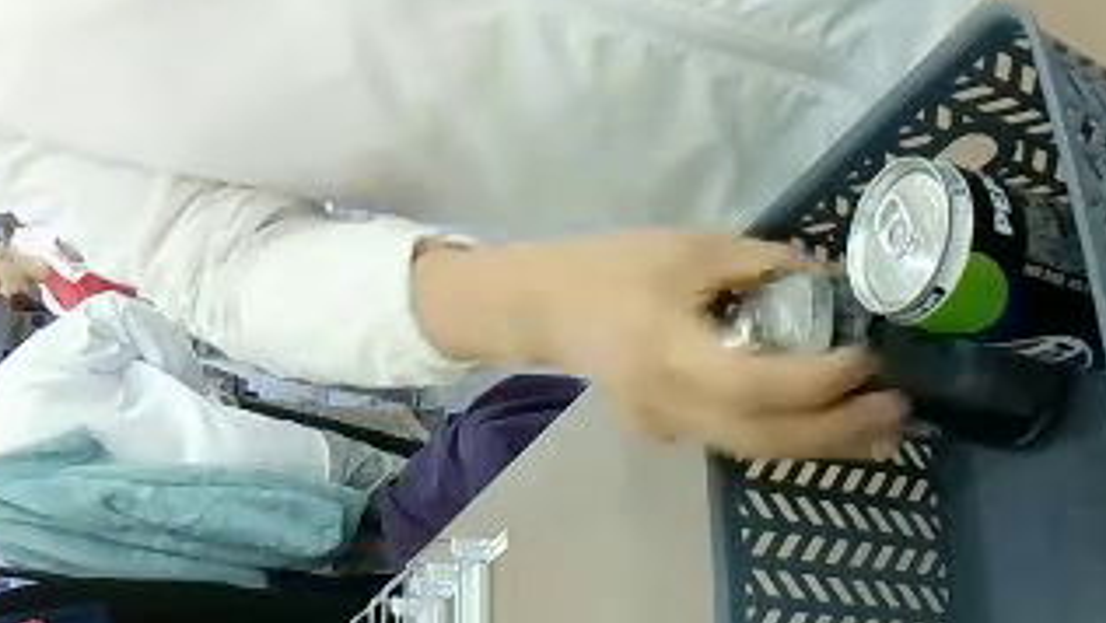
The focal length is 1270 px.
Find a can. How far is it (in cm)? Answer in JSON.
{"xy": [974, 257], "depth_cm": 43.5}
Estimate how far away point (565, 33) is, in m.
0.62
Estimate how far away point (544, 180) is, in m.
0.67
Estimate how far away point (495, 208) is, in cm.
68.3
